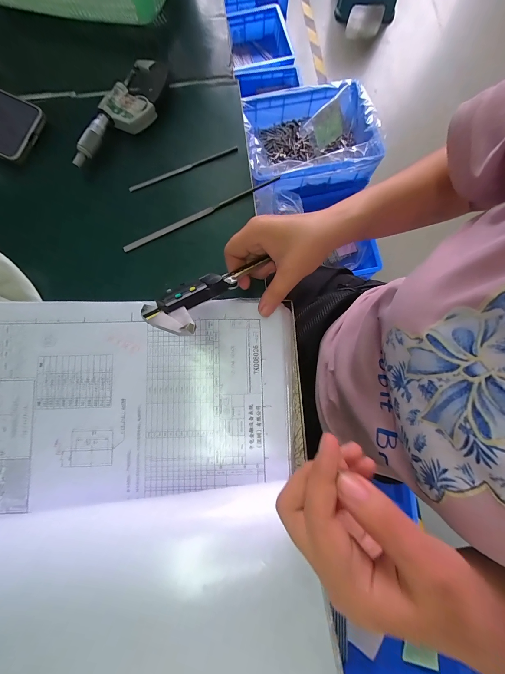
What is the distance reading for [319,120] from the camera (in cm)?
82.0

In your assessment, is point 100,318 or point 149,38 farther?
point 149,38

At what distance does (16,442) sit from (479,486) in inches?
14.72

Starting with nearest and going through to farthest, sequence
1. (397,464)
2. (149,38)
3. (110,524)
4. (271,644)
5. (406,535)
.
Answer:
1. (406,535)
2. (271,644)
3. (110,524)
4. (397,464)
5. (149,38)

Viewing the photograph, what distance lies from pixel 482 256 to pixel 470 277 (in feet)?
0.042

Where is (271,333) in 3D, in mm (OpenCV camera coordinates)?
(20, -3, 273)

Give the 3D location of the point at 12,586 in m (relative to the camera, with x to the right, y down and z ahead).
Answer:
(-0.179, 0.186, 0.202)

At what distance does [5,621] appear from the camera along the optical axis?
190 millimetres

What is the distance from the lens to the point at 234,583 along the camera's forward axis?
0.208 meters

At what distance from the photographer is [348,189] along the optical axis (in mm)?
896

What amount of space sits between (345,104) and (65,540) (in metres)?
1.228

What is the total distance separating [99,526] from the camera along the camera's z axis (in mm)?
226

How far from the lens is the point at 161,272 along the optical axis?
308mm

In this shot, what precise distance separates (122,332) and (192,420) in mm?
111

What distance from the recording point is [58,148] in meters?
0.344

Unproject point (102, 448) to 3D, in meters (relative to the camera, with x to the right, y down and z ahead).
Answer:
(-0.142, 0.106, 0.256)

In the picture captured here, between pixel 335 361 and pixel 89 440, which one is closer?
pixel 89 440

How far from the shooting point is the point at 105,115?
1.018 ft

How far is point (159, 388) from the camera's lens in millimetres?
264

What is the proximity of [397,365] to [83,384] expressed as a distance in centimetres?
28.9

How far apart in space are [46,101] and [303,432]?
0.493 meters

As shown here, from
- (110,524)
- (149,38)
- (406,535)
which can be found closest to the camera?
(406,535)

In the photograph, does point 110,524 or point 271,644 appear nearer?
point 271,644
